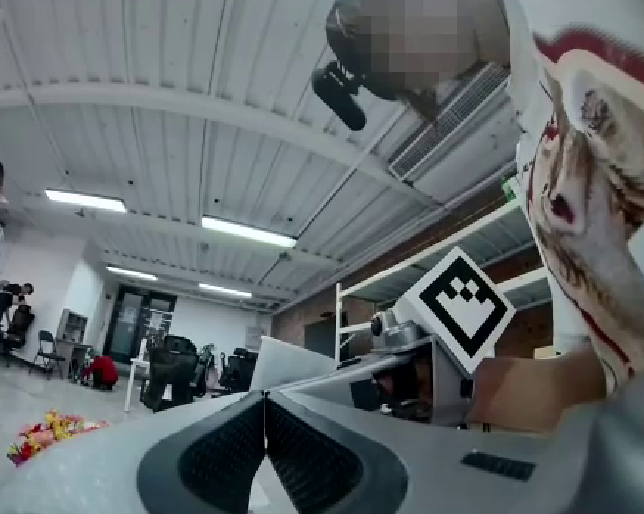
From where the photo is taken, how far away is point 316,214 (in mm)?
2990

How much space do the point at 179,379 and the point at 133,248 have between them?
3572mm

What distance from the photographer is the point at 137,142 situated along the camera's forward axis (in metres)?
1.75

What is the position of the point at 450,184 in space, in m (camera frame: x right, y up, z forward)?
(1.253, 0.702, 2.108)

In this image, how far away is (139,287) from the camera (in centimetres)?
410.3

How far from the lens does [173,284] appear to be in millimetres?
4293

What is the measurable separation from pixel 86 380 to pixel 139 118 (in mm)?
4455

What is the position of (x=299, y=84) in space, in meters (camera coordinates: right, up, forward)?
(-0.105, 1.404, 1.610)

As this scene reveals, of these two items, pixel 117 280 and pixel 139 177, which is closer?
pixel 139 177

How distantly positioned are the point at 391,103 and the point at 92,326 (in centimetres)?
674.5

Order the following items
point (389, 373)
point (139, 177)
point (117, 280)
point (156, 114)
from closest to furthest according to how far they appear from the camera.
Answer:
point (389, 373) < point (156, 114) < point (139, 177) < point (117, 280)

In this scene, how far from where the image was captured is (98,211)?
244.7cm

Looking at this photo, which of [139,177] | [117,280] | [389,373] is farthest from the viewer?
[117,280]

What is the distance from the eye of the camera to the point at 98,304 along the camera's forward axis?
3.51 meters

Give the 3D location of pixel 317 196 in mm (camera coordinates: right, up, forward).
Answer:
(-41, 760, 2816)

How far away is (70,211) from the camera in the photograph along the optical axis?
2279 millimetres

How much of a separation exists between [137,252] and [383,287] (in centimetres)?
489.6

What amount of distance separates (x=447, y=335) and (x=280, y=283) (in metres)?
5.23

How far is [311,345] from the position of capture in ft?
11.20

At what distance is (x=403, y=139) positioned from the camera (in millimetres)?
2091

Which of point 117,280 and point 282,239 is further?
point 117,280

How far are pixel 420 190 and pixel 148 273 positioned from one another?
5.15 metres

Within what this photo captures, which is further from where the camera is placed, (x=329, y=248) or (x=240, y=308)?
(x=240, y=308)
